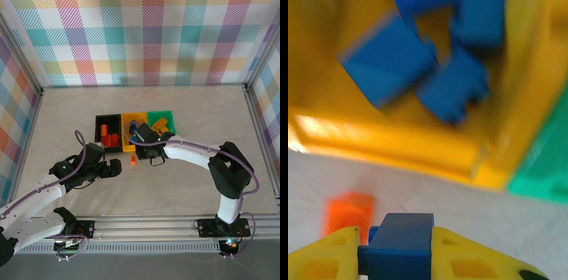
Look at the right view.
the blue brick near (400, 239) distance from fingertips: 15 millimeters
